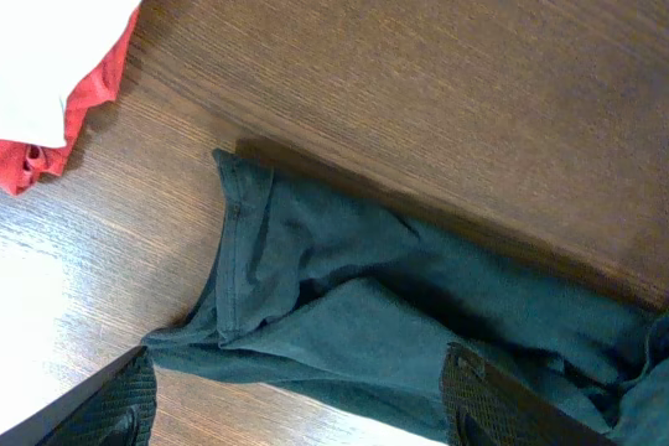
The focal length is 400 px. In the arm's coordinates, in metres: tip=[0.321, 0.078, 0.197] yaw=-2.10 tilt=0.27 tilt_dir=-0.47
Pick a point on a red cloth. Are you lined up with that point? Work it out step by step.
Red cloth: pixel (11, 162)
Going straight down, the gripper lands at: (303, 221)
Error right in the picture ≈ -0.194 m
Error up in the picture ≈ 0.040 m
Picture right, in the arm's axes = (cos(yaw), sin(yaw)) = (cos(-2.10), sin(-2.10)) = (-0.505, -0.863)
Picture up, in the arm's axes = (-sin(yaw), cos(yaw)) = (0.863, -0.505)
Move = error right · picture right + error up · picture up = -0.194 · (-0.505, -0.863) + 0.040 · (0.863, -0.505) = (0.132, 0.147) m
Goal = tip + move = (0.321, 0.078) + (0.132, 0.147) = (0.453, 0.225) m
Distance to move = √(0.132² + 0.147²) = 0.198 m
Lined up (within 0.02 m)? 0.198 ≥ 0.02, so no
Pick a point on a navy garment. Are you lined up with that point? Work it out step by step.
Navy garment: pixel (347, 289)
Going straight down, the gripper lands at: (303, 221)
Error right in the picture ≈ 0.032 m
Error up in the picture ≈ -0.049 m
Picture right, in the arm's axes = (cos(yaw), sin(yaw)) = (cos(-2.10), sin(-2.10)) = (-0.505, -0.863)
Picture up, in the arm's axes = (-sin(yaw), cos(yaw)) = (0.863, -0.505)
Move = error right · picture right + error up · picture up = 0.032 · (-0.505, -0.863) + (-0.049) · (0.863, -0.505) = (-0.058, -0.003) m
Goal = tip + move = (0.321, 0.078) + (-0.058, -0.003) = (0.263, 0.075) m
Distance to move = √((-0.058)² + (-0.003)²) = 0.058 m
Lined up (within 0.02 m)? 0.058 ≥ 0.02, so no
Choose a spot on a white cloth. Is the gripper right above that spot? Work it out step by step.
White cloth: pixel (0, 55)
Going straight down, the gripper lands at: (303, 221)
Error right in the picture ≈ -0.177 m
Error up in the picture ≈ 0.103 m
Picture right, in the arm's axes = (cos(yaw), sin(yaw)) = (cos(-2.10), sin(-2.10)) = (-0.505, -0.863)
Picture up, in the arm's axes = (-sin(yaw), cos(yaw)) = (0.863, -0.505)
Move = error right · picture right + error up · picture up = -0.177 · (-0.505, -0.863) + 0.103 · (0.863, -0.505) = (0.178, 0.101) m
Goal = tip + move = (0.321, 0.078) + (0.178, 0.101) = (0.499, 0.179) m
Distance to move = √(0.178² + 0.101²) = 0.205 m
Lined up (within 0.02 m)? 0.205 ≥ 0.02, so no
